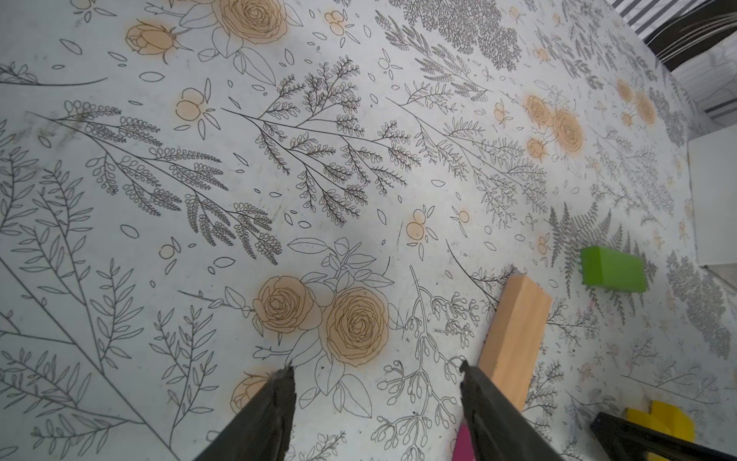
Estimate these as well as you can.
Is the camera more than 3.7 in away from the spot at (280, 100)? Yep
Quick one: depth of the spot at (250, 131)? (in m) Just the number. 0.138
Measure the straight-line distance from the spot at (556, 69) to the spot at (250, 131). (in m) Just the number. 0.302
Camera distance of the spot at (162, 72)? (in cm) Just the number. 12.6
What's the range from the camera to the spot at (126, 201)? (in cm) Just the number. 11.3
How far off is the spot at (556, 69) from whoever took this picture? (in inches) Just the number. 10.4
